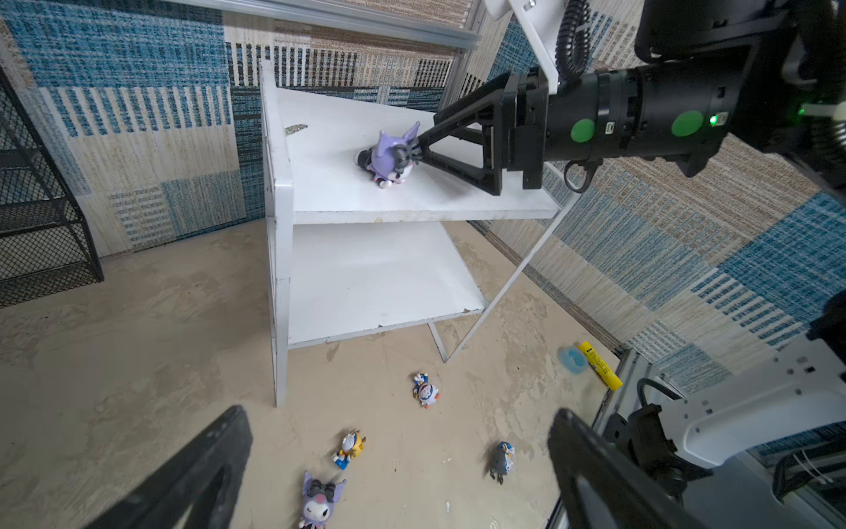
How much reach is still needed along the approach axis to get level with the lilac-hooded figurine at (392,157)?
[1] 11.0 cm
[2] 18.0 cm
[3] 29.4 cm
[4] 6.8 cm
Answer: [2] 18.0 cm
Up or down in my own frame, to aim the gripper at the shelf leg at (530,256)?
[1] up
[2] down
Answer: [2] down
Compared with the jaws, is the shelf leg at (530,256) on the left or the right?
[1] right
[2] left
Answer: [1] right
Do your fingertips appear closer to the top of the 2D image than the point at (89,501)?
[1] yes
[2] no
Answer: [1] yes
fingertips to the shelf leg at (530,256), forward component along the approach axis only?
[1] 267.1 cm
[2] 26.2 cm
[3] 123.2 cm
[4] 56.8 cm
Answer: [2] 26.2 cm
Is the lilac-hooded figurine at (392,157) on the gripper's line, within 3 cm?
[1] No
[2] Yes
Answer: [1] No
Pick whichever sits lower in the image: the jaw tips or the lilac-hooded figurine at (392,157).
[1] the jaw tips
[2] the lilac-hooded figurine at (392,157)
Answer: [1] the jaw tips
